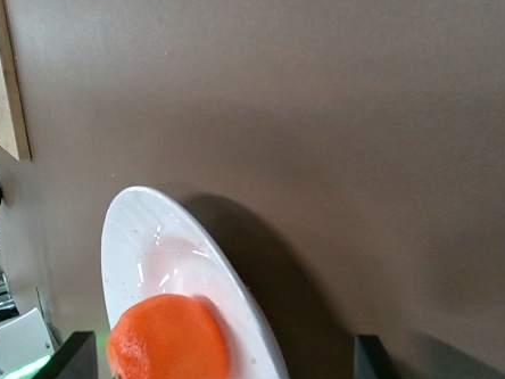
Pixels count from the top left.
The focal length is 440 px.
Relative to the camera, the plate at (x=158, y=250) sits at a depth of 28 cm.
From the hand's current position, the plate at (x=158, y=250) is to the left.
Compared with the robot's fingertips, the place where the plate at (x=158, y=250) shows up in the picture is higher.
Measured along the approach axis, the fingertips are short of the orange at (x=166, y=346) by 6 cm.
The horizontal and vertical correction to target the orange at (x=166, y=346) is 4 cm left and 3 cm down.
